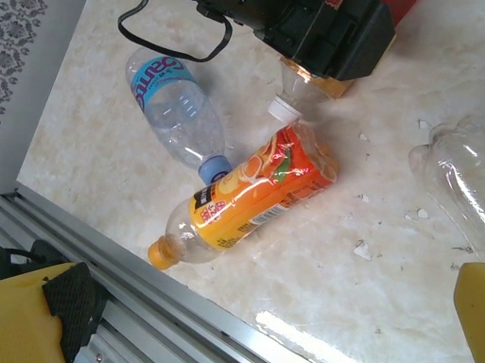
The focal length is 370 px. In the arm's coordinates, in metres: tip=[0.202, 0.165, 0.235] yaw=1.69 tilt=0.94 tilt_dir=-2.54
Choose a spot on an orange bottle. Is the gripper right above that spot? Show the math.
Orange bottle: pixel (252, 189)
Where the gripper would land: (439, 275)
Gap right in the picture ≈ -0.124 m
Gap up in the picture ≈ 0.069 m
Picture right, in the arm's axes = (cos(yaw), sin(yaw)) = (cos(1.69), sin(1.69)) = (-0.119, 0.993)
Picture up, in the arm's axes = (-sin(yaw), cos(yaw)) = (-0.993, -0.119)
Move = gap right × picture right + gap up × picture up = -0.124 × (-0.119, 0.993) + 0.069 × (-0.993, -0.119) = (-0.054, -0.131) m
Target = tip + move = (0.202, 0.165) + (-0.054, -0.131) = (0.148, 0.034) m
Distance to move = √((-0.054)² + (-0.131)²) = 0.142 m
Lined up (within 0.02 m)? 0.142 ≥ 0.02, so no
